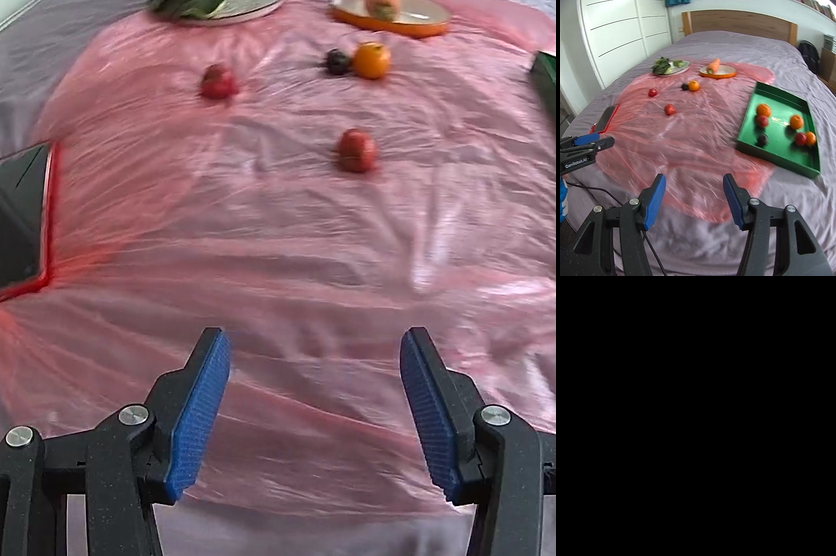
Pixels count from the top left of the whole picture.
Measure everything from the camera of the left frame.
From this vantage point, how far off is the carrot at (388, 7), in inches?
About 17.9 inches

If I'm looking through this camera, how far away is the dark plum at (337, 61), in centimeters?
About 37.9 centimeters

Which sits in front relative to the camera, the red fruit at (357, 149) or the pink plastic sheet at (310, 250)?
The pink plastic sheet

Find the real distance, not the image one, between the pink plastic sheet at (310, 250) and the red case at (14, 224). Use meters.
About 0.230 meters

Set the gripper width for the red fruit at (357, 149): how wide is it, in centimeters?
About 3.1 centimeters

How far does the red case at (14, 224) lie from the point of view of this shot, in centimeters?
About 25.1 centimeters

